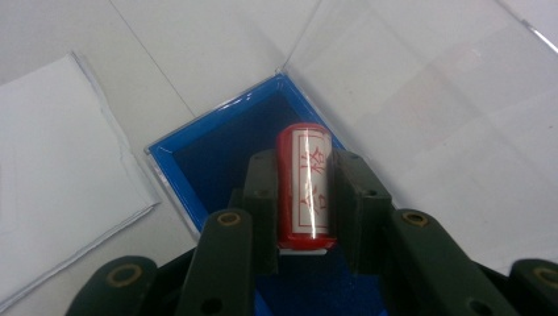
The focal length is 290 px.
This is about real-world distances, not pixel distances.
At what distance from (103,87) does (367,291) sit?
0.581ft

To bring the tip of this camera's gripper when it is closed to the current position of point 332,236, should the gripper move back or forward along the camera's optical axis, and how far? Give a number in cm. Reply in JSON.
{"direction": "back", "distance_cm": 2.4}

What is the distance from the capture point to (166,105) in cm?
16.3

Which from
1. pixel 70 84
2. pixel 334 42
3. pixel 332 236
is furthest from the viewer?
pixel 334 42

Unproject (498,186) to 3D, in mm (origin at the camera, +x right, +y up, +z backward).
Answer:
(128, -16, -164)

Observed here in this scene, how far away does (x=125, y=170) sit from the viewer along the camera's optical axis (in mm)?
148

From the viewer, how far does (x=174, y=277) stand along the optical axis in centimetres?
6.7

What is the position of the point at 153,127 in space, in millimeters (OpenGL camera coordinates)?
(-69, 18, -158)

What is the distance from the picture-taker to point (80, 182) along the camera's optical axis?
144mm

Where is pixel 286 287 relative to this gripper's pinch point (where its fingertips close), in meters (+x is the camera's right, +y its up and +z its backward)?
(-0.005, -0.048, -0.012)

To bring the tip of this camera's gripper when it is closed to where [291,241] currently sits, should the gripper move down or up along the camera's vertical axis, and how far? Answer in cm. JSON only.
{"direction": "down", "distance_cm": 1.7}

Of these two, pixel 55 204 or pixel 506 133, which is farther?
pixel 506 133

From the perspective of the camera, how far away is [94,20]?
179 millimetres

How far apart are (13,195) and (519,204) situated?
268 mm

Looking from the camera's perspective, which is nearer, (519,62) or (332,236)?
(332,236)

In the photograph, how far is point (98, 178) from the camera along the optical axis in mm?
145

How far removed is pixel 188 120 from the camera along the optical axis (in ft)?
0.530

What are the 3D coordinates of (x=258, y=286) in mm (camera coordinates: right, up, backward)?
(-8, -55, -124)

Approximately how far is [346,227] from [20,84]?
0.191 meters

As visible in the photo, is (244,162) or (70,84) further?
(70,84)

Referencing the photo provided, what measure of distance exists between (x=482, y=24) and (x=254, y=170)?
8.50 inches

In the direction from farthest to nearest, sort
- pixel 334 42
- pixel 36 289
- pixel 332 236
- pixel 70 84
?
pixel 334 42 > pixel 70 84 > pixel 36 289 > pixel 332 236

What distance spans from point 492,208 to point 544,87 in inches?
3.94

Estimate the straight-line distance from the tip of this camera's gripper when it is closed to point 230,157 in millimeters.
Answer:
44

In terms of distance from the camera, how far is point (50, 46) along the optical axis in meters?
0.170

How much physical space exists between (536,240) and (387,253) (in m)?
0.141

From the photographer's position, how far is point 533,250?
0.154 metres
